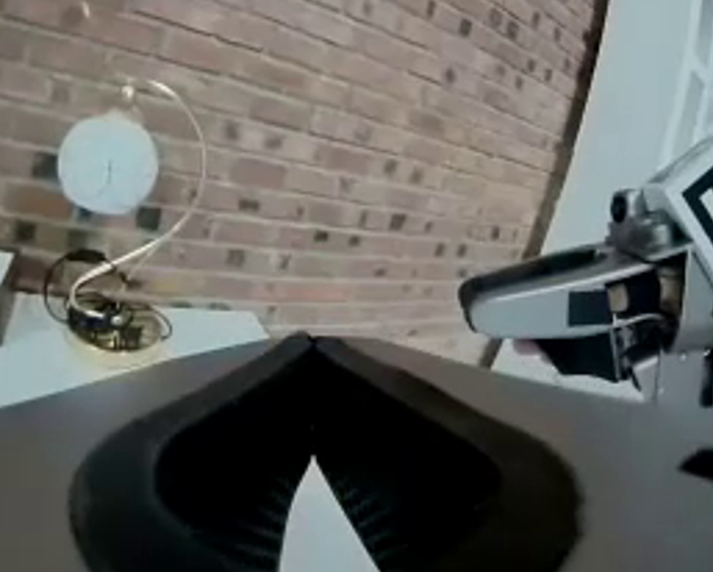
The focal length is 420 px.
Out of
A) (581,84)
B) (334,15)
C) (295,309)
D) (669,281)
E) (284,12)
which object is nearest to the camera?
(669,281)

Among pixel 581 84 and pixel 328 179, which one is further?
pixel 581 84

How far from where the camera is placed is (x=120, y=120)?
0.449 metres

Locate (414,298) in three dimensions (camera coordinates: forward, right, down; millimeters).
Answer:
(1124, 150, 34)

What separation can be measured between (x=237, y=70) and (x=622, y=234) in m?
0.604

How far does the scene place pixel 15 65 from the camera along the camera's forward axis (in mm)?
426

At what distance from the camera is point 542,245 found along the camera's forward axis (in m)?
1.383

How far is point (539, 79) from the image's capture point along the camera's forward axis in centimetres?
101.5

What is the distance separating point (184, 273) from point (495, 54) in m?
0.859

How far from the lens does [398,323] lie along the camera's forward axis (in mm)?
1137

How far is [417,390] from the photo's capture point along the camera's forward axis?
91 mm

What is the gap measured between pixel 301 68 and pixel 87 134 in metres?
0.393

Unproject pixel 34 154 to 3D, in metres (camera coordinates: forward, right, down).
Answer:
(0.508, -0.489, -0.166)

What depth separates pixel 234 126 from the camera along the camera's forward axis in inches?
25.67

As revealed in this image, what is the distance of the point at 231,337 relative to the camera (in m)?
0.759

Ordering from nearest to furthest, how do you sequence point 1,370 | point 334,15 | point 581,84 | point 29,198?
1. point 1,370
2. point 29,198
3. point 334,15
4. point 581,84

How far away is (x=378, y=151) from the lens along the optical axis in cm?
83.7

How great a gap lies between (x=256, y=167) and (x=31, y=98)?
15.48 inches

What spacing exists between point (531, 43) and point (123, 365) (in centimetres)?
115.0

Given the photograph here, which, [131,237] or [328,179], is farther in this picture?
[328,179]

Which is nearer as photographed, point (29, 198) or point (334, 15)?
point (29, 198)

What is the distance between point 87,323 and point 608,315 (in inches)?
24.94

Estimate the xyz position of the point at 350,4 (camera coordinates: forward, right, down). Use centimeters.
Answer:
(64.2, -0.1, -50.5)
